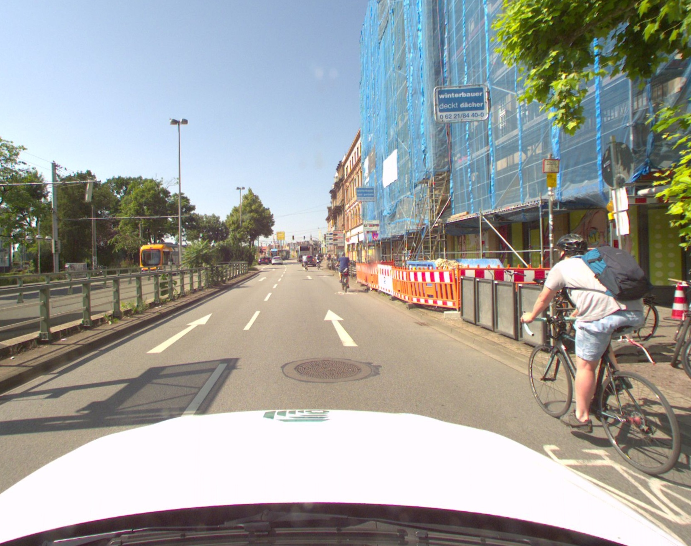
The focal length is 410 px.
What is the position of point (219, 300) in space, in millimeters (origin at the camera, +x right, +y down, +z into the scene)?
(-5044, 1061, 15491)

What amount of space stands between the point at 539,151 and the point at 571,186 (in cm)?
145

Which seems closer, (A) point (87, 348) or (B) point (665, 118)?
(B) point (665, 118)

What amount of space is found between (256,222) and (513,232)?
5893 cm

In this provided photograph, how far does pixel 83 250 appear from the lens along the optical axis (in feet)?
145

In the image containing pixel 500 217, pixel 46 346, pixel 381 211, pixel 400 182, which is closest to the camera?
pixel 46 346

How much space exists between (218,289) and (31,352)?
13.6 m

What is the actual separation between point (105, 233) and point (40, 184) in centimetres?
2891

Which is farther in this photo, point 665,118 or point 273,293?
point 273,293

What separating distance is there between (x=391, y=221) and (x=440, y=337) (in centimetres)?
1890

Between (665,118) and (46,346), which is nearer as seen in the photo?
(665,118)

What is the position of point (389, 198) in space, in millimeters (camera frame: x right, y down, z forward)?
(2635, -4752, 26513)

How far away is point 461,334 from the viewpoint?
323 inches

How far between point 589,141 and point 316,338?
694 centimetres

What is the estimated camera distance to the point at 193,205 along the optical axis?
73894 mm

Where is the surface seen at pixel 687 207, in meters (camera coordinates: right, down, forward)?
(3.60, -0.70, 4.87)

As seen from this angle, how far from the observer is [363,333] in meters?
8.28

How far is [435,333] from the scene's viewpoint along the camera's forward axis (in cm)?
849

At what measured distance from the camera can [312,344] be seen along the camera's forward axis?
7319 mm

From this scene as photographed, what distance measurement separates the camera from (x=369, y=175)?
33.7 metres

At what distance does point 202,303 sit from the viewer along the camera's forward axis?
1448cm

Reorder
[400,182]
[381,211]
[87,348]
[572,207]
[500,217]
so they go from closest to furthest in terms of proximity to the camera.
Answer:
[87,348] → [572,207] → [500,217] → [400,182] → [381,211]

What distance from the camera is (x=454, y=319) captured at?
31.0 feet
